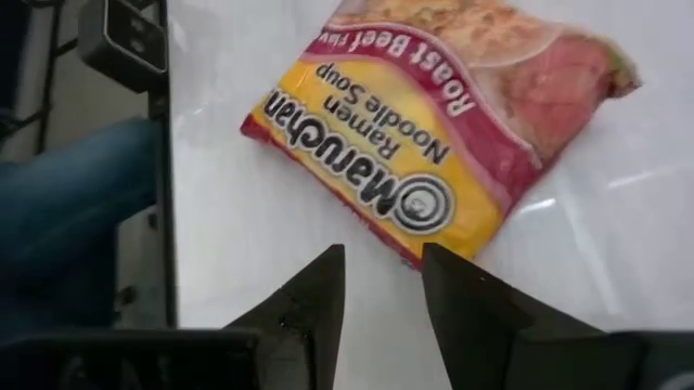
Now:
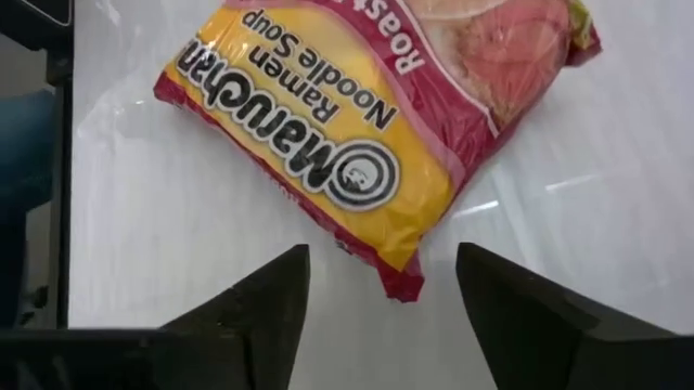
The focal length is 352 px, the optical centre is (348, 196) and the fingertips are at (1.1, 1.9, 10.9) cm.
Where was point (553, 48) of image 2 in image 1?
[592, 89]
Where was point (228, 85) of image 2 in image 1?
[307, 128]
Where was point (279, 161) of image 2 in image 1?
[352, 193]
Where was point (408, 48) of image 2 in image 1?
[459, 93]
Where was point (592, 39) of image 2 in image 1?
[629, 79]
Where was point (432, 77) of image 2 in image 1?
[480, 118]
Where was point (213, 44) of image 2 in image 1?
[292, 93]
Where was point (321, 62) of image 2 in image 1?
[384, 107]
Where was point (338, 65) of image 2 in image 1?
[399, 109]
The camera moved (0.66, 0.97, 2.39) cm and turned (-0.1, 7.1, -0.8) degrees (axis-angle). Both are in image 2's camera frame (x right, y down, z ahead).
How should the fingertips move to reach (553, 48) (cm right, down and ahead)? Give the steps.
Match in image 1: (592, 89)
Lens distortion: small
Corrected for the turn = (592, 89) rotated by (0.1, -7.1, 0.8) degrees = (534, 99)
Disparity in y = 99 - 48 = 51 px
Pixels from centre = 99 - 196 = -97 px
Depth = (focal length * move down - pixels from centre * move ahead) / disparity = (352 * 0.97 - (-97) * 2.39) / 51 = (341.44 - (-231.83)) / 51 = 573.27 / 51 = 11.2 cm
Right of the camera = (x - centre x) * depth / focal length = (553 - 348) * 11.2 / 352 = 6.5 cm
Down from the camera = (y - centre y) * depth / focal length = (48 - 196) * 11.2 / 352 = -4.7 cm
From the fingertips = (right, down, depth) - fingertips = (6.5, -4.7, 11.2) - (1.1, 1.9, 10.9) = (5.4, -6.6, 0.3) cm
Would closing now pinch that exact spot? no
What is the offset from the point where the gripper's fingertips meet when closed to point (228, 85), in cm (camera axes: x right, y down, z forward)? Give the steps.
Match in image 1: (307, 128)
Lens distortion: small
Corrected for the turn = (307, 128) rotated by (0.1, -7.1, 0.8) degrees = (263, 125)
Disparity in y = 125 - 85 = 40 px
Pixels from centre = 125 - 196 = -71 px
Depth = (focal length * move down - pixels from centre * move ahead) / disparity = (352 * 0.97 - (-71) * 2.39) / 40 = (341.44 - (-169.69)) / 40 = 511.13 / 40 = 12.8 cm
Right of the camera = (x - centre x) * depth / focal length = (228 - 348) * 12.8 / 352 = -4.4 cm
Down from the camera = (y - centre y) * depth / focal length = (85 - 196) * 12.8 / 352 = -4.0 cm
From the fingertips = (right, down, depth) - fingertips = (-4.4, -4.0, 12.8) - (1.1, 1.9, 10.9) = (-5.5, -5.9, 1.9) cm
Would closing now pinch that exact spot? no
